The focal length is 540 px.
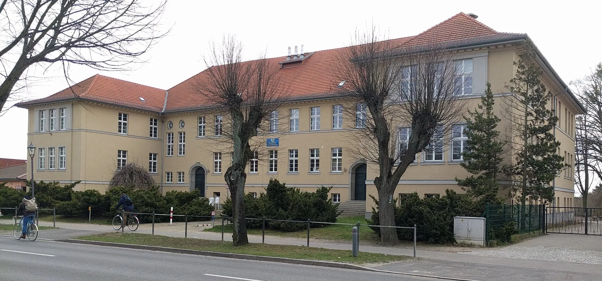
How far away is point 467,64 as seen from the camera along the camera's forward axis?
84.4 feet

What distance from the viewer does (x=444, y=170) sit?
26.4m

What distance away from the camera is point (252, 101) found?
1848 centimetres

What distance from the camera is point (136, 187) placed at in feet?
122

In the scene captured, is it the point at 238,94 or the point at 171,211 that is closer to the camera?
the point at 238,94

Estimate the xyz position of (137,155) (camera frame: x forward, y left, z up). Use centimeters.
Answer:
(4391, 1331, -119)

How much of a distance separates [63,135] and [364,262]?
33.6 m

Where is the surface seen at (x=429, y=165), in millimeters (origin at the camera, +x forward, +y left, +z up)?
(26828, -6421, -1252)

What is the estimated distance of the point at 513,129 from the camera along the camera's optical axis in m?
24.9

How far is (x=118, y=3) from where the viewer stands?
788 centimetres

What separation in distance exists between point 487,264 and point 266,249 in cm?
637

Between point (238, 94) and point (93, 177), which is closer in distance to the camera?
point (238, 94)

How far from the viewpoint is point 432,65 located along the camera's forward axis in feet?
60.9

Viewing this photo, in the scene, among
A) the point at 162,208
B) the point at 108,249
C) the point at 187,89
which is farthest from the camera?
the point at 187,89

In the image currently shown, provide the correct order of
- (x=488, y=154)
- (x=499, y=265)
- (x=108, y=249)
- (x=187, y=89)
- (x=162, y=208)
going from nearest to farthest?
(x=499, y=265) → (x=108, y=249) → (x=488, y=154) → (x=162, y=208) → (x=187, y=89)

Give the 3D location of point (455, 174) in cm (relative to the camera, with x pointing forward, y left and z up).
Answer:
(2598, -747, -162)

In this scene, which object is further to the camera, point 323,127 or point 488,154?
point 323,127

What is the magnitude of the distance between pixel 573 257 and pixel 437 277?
6441 mm

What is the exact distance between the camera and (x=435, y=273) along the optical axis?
12656mm

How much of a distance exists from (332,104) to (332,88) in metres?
1.60

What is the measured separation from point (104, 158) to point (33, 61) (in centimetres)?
3538

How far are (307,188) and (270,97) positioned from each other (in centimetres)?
1916

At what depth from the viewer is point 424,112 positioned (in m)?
18.2
